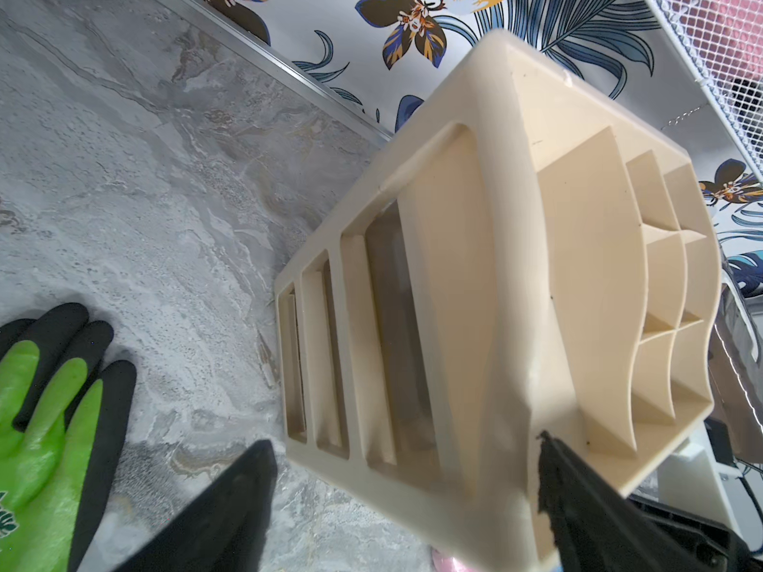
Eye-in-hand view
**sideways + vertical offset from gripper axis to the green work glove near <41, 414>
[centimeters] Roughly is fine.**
It's 23 cm to the left and 8 cm down in the gripper's frame.

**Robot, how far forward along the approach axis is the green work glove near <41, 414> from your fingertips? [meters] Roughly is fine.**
Something like 0.08 m.

